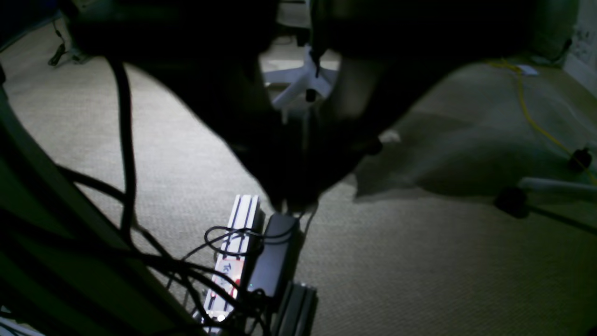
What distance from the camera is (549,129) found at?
1037mm

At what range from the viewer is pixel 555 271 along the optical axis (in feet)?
2.010

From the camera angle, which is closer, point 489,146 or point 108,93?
point 489,146

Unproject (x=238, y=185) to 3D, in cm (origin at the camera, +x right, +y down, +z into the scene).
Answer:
(-19.8, 6.1, 78.2)

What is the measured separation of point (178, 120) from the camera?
1.048m

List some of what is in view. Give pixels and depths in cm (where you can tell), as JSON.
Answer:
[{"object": "chair", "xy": [303, 81]}, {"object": "thin yellow cord", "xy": [529, 119]}, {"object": "black power brick", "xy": [275, 257], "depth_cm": 58.3}, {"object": "ribbed aluminium rail", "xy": [242, 219], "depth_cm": 63.9}]

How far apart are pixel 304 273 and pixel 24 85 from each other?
179.5 cm

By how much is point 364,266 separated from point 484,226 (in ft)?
1.223

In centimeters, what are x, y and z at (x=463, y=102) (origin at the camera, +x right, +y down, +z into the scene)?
(78.3, -30.5, 118.3)

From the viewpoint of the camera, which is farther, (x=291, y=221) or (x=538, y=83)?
(x=538, y=83)

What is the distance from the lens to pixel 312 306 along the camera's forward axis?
545mm

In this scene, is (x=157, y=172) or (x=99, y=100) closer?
(x=157, y=172)

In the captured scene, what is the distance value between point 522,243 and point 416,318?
1.256 ft

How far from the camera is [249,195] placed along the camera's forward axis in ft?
2.263

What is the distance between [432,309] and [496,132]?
2.664 ft

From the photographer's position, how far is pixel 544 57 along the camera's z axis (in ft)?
5.034

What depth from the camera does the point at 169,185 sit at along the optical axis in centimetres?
78.2

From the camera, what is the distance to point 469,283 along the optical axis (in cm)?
59.2
